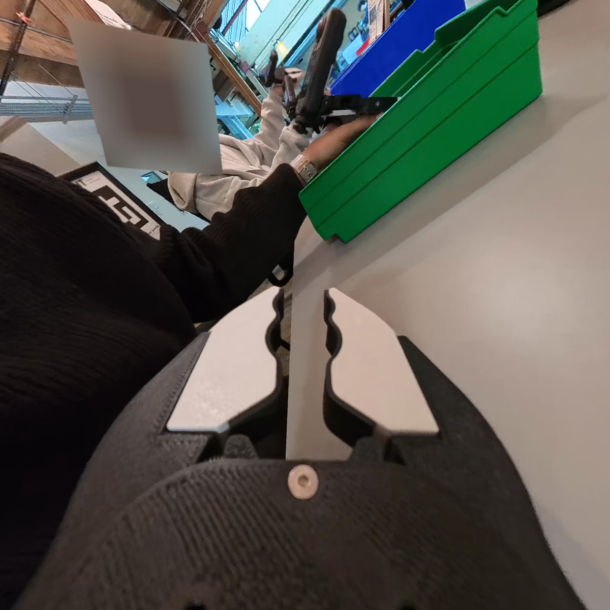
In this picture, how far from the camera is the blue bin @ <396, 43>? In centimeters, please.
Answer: ~55.6 cm
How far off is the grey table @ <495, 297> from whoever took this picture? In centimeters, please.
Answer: ~17.7 cm
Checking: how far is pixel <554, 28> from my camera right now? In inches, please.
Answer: ~14.1 in
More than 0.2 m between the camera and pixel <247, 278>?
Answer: yes
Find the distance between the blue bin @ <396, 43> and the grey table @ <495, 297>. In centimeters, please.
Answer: ~68.2 cm
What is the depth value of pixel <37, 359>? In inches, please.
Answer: ~7.9 in
